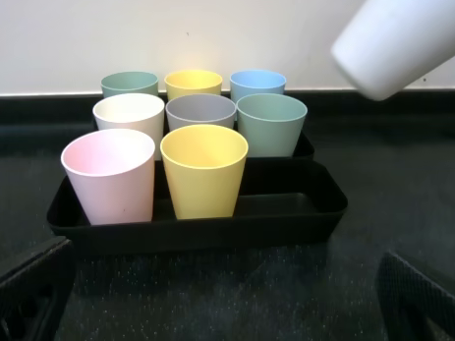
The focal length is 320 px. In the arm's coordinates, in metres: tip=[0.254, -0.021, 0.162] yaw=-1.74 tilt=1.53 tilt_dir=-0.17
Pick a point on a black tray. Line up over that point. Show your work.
Black tray: pixel (291, 204)
Where the gripper would land: below the image
Gap right in the image ≈ 0.078 m
Gap up in the image ≈ 0.221 m
Image right, in the arm's axes = (cos(yaw), sin(yaw)) = (cos(-1.74), sin(-1.74)) = (-0.168, -0.986)
Image up, in the arm's axes = (-sin(yaw), cos(yaw)) = (0.986, -0.168)
Move = gap right * image right + gap up * image up = 0.078 * (-0.168, -0.986) + 0.221 * (0.986, -0.168) = (0.205, -0.114) m
Goal = tip + move = (0.254, -0.021) + (0.205, -0.114) = (0.459, -0.135) m
Distance to move = sqrt(0.205^2 + (-0.114)^2) = 0.235 m
Already lined up (within 0.02 m)? 0.235 >= 0.02, so no
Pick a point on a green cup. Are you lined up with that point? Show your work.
Green cup: pixel (267, 105)
Where the gripper would land: below the image
Gap right in the image ≈ 0.053 m
Gap up in the image ≈ 0.317 m
Image right, in the arm's axes = (cos(yaw), sin(yaw)) = (cos(-1.74), sin(-1.74)) = (-0.168, -0.986)
Image up, in the arm's axes = (-sin(yaw), cos(yaw)) = (0.986, -0.168)
Move = gap right * image right + gap up * image up = 0.053 * (-0.168, -0.986) + 0.317 * (0.986, -0.168) = (0.304, -0.106) m
Goal = tip + move = (0.254, -0.021) + (0.304, -0.106) = (0.558, -0.127) m
Distance to move = sqrt(0.304^2 + (-0.106)^2) = 0.322 m
Lined up (within 0.02 m)? 0.322 >= 0.02, so no
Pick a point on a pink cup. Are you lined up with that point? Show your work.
Pink cup: pixel (108, 162)
Where the gripper would land: below the image
Gap right in the image ≈ -0.107 m
Gap up in the image ≈ 0.191 m
Image right, in the arm's axes = (cos(yaw), sin(yaw)) = (cos(-1.74), sin(-1.74)) = (-0.168, -0.986)
Image up, in the arm's axes = (-sin(yaw), cos(yaw)) = (0.986, -0.168)
Move = gap right * image right + gap up * image up = -0.107 * (-0.168, -0.986) + 0.191 * (0.986, -0.168) = (0.206, 0.073) m
Goal = tip + move = (0.254, -0.021) + (0.206, 0.073) = (0.460, 0.052) m
Distance to move = sqrt(0.206^2 + 0.073^2) = 0.219 m
Lined up (within 0.02 m)? 0.219 >= 0.02, so no
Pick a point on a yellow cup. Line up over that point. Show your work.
Yellow cup: pixel (203, 148)
Where the gripper would land: below the image
Gap right in the image ≈ -0.018 m
Gap up in the image ≈ 0.212 m
Image right, in the arm's axes = (cos(yaw), sin(yaw)) = (cos(-1.74), sin(-1.74)) = (-0.168, -0.986)
Image up, in the arm's axes = (-sin(yaw), cos(yaw)) = (0.986, -0.168)
Move = gap right * image right + gap up * image up = -0.018 * (-0.168, -0.986) + 0.212 * (0.986, -0.168) = (0.212, -0.018) m
Goal = tip + move = (0.254, -0.021) + (0.212, -0.018) = (0.466, -0.039) m
Distance to move = sqrt(0.212^2 + (-0.018)^2) = 0.213 m
Already lined up (within 0.02 m)? 0.213 >= 0.02, so no
